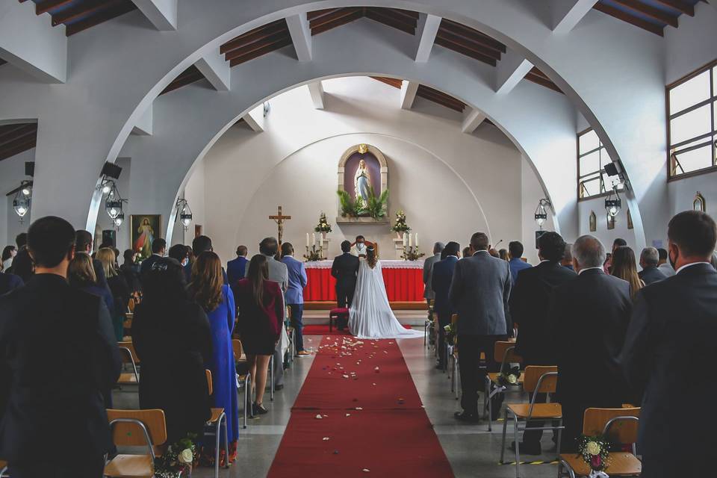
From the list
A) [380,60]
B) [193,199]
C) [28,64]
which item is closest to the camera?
[28,64]

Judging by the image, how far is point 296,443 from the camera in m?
5.04

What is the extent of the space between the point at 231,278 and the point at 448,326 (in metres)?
2.89

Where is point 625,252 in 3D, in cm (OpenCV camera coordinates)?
(180, 9, 413)

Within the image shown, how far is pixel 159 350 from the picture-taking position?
3525mm

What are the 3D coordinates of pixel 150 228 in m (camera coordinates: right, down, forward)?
(-4.11, -0.21, 12.09)

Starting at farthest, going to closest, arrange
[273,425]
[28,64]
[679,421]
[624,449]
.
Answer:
[28,64] > [273,425] > [624,449] > [679,421]

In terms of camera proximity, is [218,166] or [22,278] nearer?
[22,278]

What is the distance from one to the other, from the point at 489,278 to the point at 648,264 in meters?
1.31

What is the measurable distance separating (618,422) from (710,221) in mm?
1318

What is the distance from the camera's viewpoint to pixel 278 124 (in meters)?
17.0

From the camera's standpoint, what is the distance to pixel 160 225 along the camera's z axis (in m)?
12.0

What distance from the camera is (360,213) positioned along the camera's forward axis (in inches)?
658

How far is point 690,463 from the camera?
218 cm

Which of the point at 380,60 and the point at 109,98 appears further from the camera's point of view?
the point at 380,60

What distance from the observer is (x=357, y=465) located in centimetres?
447

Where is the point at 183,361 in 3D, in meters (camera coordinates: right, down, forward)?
(-1.01, 0.71, 3.53)

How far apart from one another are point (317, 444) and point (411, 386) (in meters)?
2.33

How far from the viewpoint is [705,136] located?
853 cm

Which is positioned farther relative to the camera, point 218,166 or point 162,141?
point 218,166

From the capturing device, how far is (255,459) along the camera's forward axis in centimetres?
466

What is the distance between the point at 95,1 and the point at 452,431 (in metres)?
7.38

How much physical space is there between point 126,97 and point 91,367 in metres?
7.18
